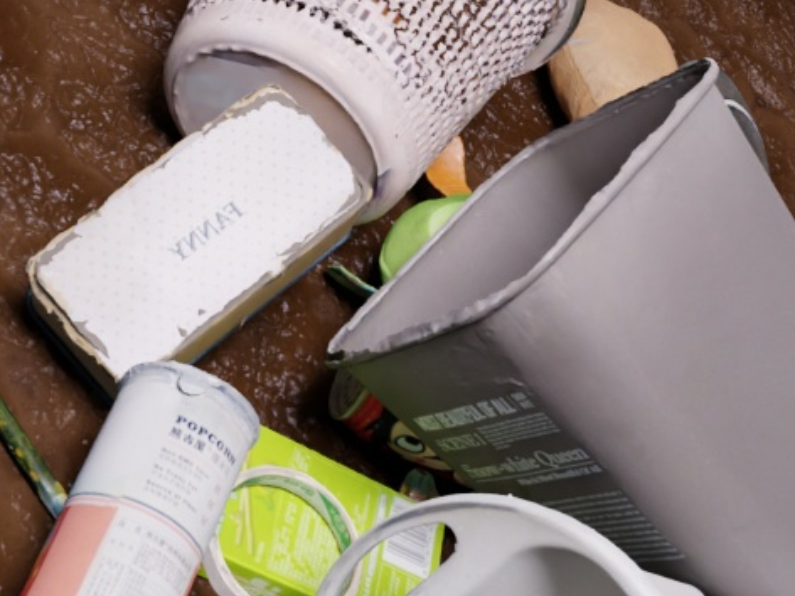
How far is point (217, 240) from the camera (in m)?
0.755
